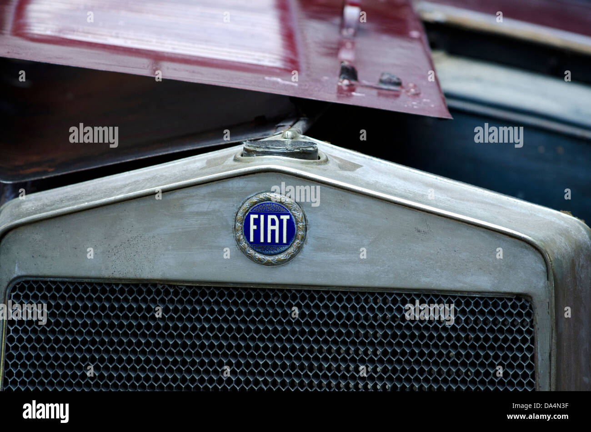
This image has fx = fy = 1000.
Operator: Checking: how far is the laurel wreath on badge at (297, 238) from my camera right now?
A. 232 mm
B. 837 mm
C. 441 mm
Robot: B.
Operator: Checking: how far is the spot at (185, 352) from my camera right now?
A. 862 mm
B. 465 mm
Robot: A.
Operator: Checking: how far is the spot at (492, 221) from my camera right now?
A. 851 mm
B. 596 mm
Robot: A.
